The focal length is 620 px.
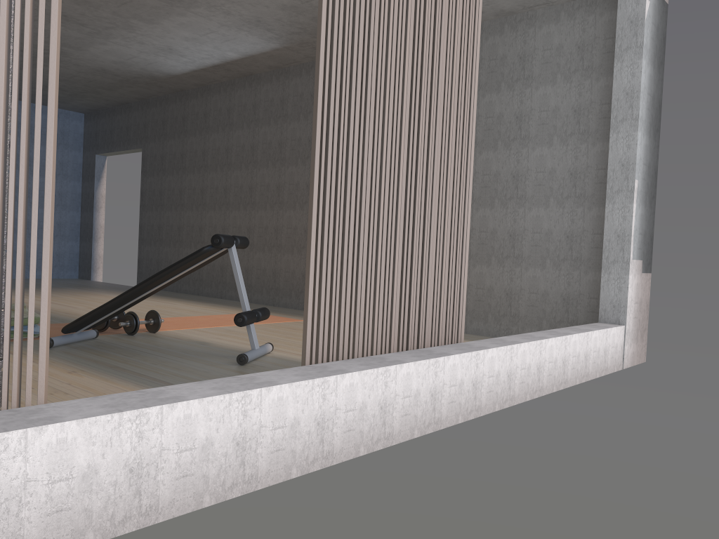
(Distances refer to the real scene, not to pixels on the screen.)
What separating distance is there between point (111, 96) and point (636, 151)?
7471 mm

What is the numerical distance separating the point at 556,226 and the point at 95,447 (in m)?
4.25

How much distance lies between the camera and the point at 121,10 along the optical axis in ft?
18.5

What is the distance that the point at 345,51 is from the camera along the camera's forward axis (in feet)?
7.76

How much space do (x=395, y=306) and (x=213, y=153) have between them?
19.6 ft

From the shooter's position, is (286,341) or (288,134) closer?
(286,341)

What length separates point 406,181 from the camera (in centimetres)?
272

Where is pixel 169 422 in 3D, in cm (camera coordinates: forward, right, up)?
(164, -50, -40)

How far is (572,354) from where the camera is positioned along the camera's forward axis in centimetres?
368

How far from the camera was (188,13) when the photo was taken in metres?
5.65

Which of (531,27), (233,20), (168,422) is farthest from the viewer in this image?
(233,20)

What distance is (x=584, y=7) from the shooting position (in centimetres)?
490

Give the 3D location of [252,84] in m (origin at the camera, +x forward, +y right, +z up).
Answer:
(7.56, -1.30, 2.24)

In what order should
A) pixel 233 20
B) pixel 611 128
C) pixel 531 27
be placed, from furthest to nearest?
pixel 233 20 > pixel 531 27 > pixel 611 128

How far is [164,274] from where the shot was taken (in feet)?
12.2

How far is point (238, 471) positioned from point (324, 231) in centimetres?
93

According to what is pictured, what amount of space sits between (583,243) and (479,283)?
986mm

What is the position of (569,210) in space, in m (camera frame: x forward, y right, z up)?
(4.96, 1.68, 0.47)

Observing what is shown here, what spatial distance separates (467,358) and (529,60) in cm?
337

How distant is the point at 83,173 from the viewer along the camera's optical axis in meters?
10.4

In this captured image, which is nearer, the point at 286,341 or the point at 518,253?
the point at 286,341

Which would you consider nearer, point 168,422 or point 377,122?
point 168,422

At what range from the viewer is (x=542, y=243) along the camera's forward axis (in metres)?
5.11
